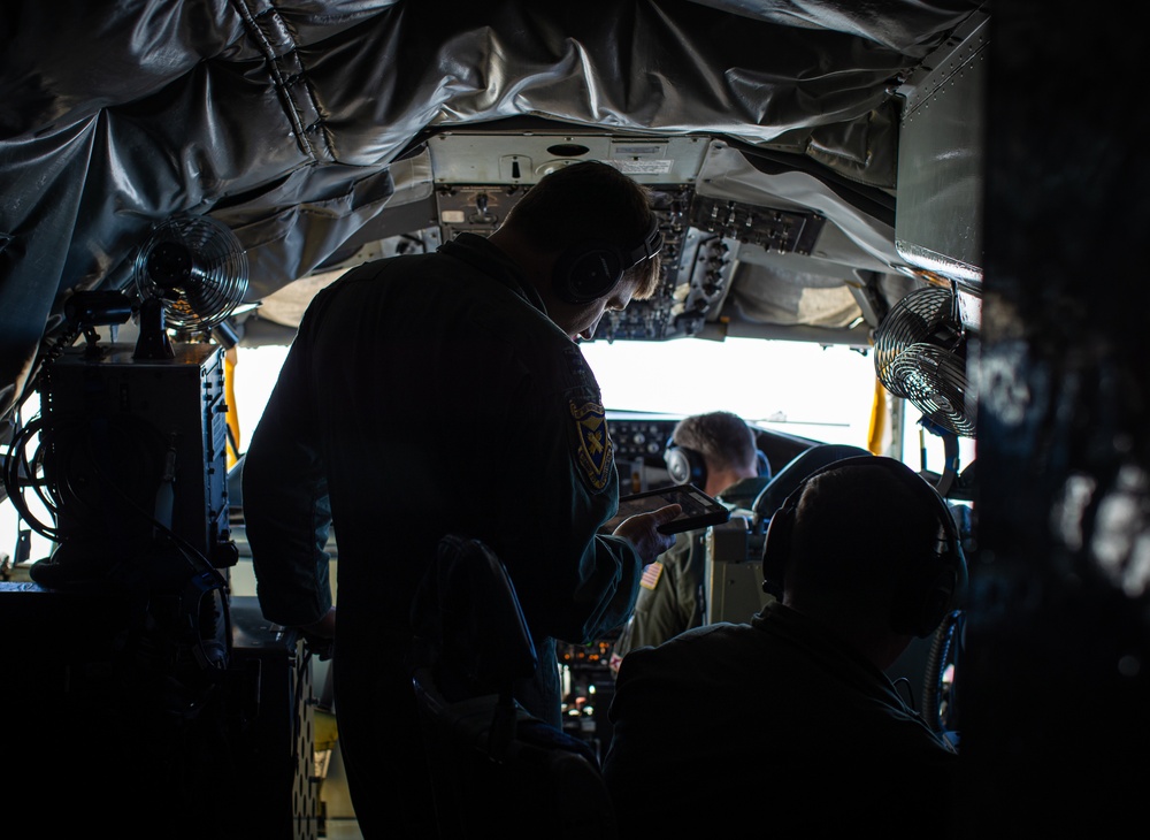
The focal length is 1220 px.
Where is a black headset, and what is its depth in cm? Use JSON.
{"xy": [914, 582], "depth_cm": 135.4}
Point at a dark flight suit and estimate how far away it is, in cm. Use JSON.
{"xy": [427, 468], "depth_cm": 145.0}
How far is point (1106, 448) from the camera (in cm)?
68.7
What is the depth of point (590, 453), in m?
1.40
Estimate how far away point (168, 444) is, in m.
1.83
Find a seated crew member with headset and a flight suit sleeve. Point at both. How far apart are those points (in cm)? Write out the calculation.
Seated crew member with headset: at (800, 677), depth ≈ 126.1 cm
Flight suit sleeve: at (566, 504), depth ≈ 137.9 cm
Gap in the image plane ≈ 29.8 cm
Depth gap = 137.9 − 126.1 = 11.8 cm
Distance = √(gap in the image plane² + depth gap²) = √(29.8² + 11.8²) = 32.1 cm
